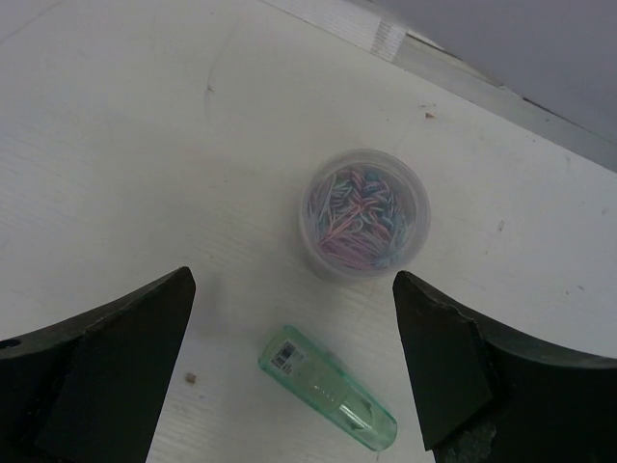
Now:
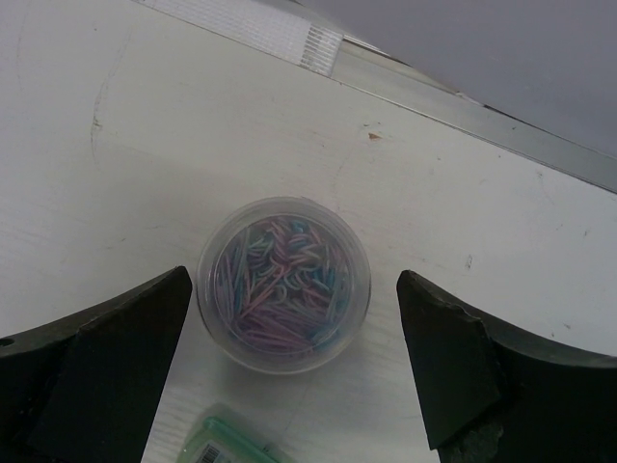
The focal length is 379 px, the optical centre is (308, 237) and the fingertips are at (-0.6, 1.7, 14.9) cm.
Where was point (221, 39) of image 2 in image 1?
[309, 26]
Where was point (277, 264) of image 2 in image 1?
[354, 204]
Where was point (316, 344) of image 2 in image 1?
[380, 268]
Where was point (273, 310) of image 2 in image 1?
[349, 238]
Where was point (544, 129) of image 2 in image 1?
[575, 123]
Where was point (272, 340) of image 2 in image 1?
[345, 262]
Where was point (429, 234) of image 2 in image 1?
[469, 200]
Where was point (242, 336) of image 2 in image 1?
[324, 255]
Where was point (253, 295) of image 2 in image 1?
[334, 226]
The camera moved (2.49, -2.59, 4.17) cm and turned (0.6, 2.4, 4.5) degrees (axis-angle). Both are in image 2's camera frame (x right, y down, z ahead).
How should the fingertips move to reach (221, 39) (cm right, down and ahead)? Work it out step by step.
Match in image 1: (309, 26)
Lens distortion: small
With the camera's turn undone = (309, 26) rotated by (-0.6, -2.4, -4.5) degrees = (277, 32)
Shift in x = 277 − 221 = 56 px
Pixels from centre = 277 − 308 = -31 px
Depth = (focal length × move right − pixels from centre × move ahead) / shift = (379 × 2.49 − (-31) × 4.17) / 56 = (943.71 − (-129.27)) / 56 = 1072.98 / 56 = 19.2 cm
Right of the camera ≈ -4.5 cm
Down from the camera ≈ -10.2 cm
Offset = (right, down, depth) − fingertips = (-4.5, -10.2, 19.2) − (-0.6, 1.7, 14.9) = (-3.9, -11.9, 4.3) cm
Between the fingers? no
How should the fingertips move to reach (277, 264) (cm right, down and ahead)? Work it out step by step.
Match in image 1: (354, 204)
Lens distortion: small
With the camera's turn undone = (354, 204) rotated by (-0.6, -2.4, -4.5) degrees = (335, 205)
Shift in y = 205 − 264 = -59 px
Pixels from centre = 205 − 237 = -32 px
Depth = (focal length × move down − pixels from centre × move ahead) / shift = (379 × (-2.59) − (-32) × 4.17) / (-59) = (-981.61 − (-133.44)) / (-59) = -848.17 / (-59) = 14.4 cm
Right of the camera = (x − centre x) × depth / focal length = (277 − 308) × 14.4 / 379 = -1.2 cm
Down from the camera = (y − centre y) × depth / focal length = (264 − 237) × 14.4 / 379 = 1.0 cm
Offset = (right, down, depth) − fingertips = (-1.2, 1.0, 14.4) − (-0.6, 1.7, 14.9) = (-0.6, -0.7, -0.5) cm
Between the fingers? yes
